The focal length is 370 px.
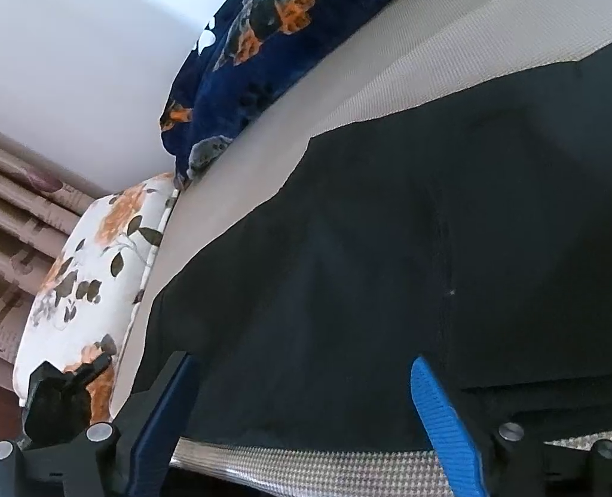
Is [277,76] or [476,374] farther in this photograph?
[277,76]

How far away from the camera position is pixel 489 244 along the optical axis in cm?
14.7

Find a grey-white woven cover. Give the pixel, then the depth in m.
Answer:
(424,476), 0.126 m

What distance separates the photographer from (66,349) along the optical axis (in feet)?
2.08

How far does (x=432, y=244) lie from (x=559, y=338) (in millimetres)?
81

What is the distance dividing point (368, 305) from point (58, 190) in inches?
47.05

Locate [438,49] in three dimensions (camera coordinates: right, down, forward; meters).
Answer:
(0.113, -0.171, 0.267)

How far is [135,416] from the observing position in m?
0.08

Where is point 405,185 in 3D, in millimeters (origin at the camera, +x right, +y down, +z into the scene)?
(57, -36, 205)

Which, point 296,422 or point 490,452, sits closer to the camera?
point 490,452

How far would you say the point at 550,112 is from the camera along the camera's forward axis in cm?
14.2

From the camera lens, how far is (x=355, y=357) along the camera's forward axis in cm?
18.0

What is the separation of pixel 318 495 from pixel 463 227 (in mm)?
150

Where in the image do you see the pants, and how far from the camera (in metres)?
(513,225), 0.140 metres

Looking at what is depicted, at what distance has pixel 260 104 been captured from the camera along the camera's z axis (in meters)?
0.56

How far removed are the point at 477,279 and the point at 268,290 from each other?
0.16 meters

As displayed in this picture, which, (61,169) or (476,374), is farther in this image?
(61,169)

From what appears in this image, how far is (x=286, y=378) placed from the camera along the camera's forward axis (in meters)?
0.21

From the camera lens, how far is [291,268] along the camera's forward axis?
0.26m

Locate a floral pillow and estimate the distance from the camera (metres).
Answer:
[95,285], 0.690 metres
